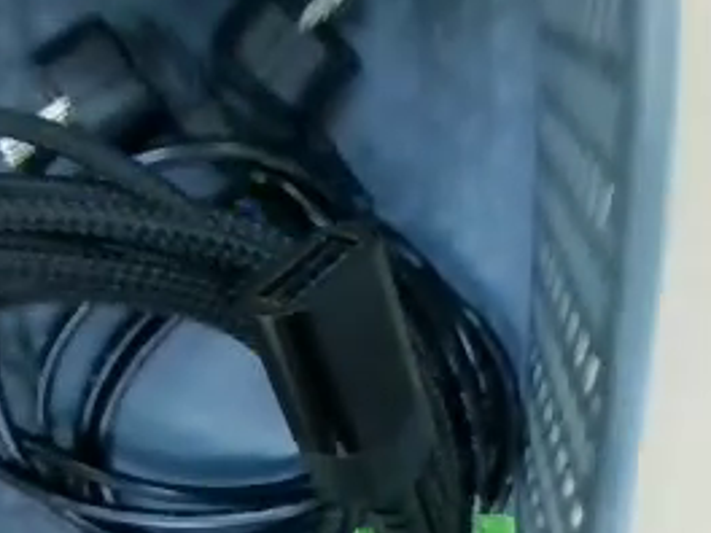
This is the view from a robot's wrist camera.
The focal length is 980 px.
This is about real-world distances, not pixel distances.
Prompt: How far does point (429, 305) sit from point (521, 100)? Answer in a sentence.
Response: In the real scene, point (521, 100) and point (429, 305) are separated by 2.6 inches, point to point.

Prompt: How far does point (243, 375) sit from point (249, 502)? Answer in a sentence.
Response: In the real scene, point (249, 502) and point (243, 375) are separated by 1.7 inches, point to point.

Prompt: How far does point (515, 243) sit from point (152, 82)? Answer in a sentence.
Response: In the real scene, point (152, 82) and point (515, 243) are separated by 4.7 inches, point to point.

